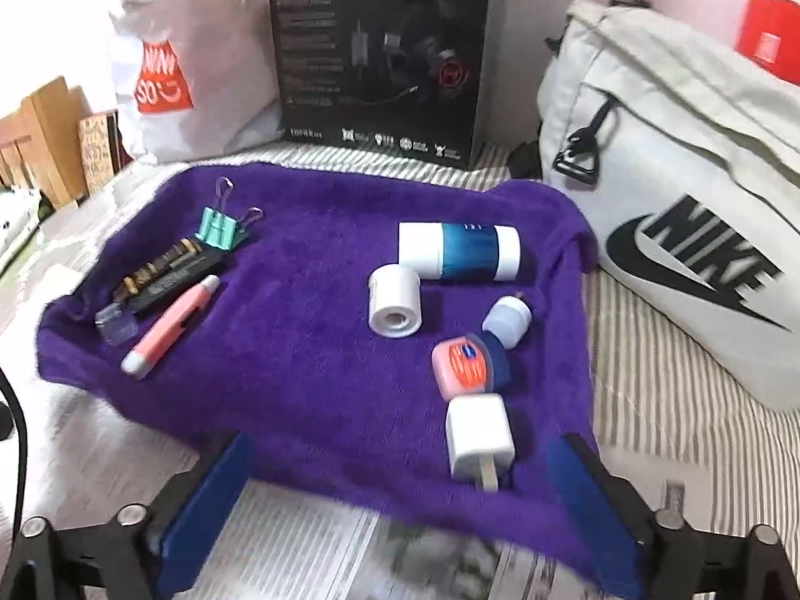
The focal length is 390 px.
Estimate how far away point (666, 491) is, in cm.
15.9
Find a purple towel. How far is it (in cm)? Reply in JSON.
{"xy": [298, 352], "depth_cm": 21.9}
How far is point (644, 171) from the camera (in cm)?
20.1
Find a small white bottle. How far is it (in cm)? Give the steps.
Position in the image: (507, 321)
Opposite edges: (492, 308), (525, 334)
Size in pixels = sqrt((525 - 492)^2 + (334 - 308)^2) = 42 px
Actual size: about 2.4 cm
Depth = focal length * actual size / size in pixels = 390 * 2.4 / 42 = 22.3 cm
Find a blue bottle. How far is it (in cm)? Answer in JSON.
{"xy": [459, 253], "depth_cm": 23.2}
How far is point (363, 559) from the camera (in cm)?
15.5
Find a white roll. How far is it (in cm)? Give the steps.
Position in the image: (394, 301)
Opposite edges: (395, 264), (395, 338)
Size in pixels = 338 - 264 = 74 px
Actual size: about 4.2 cm
Depth = focal length * actual size / size in pixels = 390 * 4.2 / 74 = 22.1 cm
